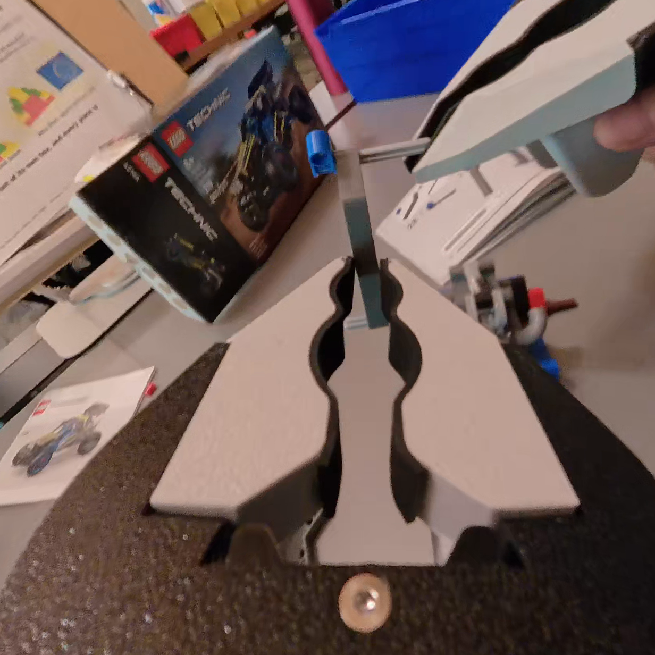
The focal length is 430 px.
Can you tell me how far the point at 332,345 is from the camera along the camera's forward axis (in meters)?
0.104

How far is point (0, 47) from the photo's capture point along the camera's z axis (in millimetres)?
388

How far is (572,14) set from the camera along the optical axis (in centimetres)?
12.5

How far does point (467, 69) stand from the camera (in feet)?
0.426

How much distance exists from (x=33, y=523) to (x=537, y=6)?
1.332 ft

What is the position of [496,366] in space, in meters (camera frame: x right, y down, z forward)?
(0.036, 0.008, 0.088)

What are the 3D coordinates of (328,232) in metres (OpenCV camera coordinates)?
(0.004, -0.090, 0.396)

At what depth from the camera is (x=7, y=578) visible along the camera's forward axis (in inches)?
11.64

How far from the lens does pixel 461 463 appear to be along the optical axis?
7.0 cm

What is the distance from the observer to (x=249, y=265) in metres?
0.397

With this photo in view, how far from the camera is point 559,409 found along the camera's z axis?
7.7 cm

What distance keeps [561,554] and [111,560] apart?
0.061 metres

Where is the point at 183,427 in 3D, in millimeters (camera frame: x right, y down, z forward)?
(-25, 18, 80)

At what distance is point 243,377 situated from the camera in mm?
90
